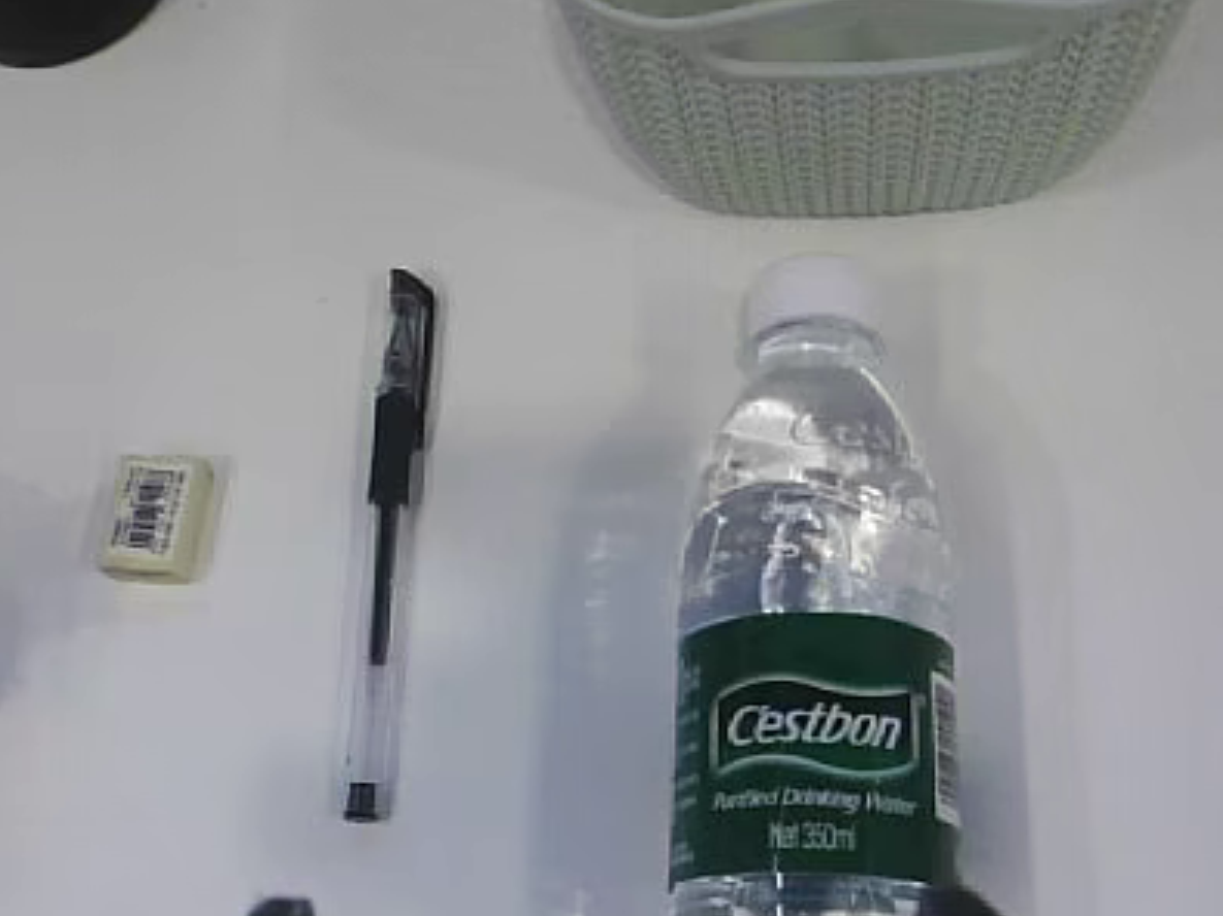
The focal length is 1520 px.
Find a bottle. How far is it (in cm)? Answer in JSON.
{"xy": [812, 793], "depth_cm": 29.7}
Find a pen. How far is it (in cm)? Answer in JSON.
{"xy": [413, 304], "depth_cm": 40.7}
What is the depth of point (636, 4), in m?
0.429
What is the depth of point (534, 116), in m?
0.430
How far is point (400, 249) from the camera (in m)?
0.422
